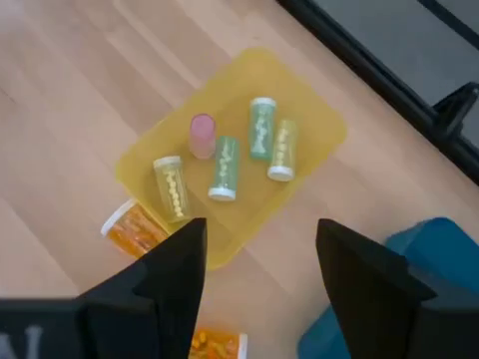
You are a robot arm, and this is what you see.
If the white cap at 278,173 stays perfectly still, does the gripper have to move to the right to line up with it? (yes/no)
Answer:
Yes.
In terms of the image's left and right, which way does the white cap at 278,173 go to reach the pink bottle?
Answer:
left
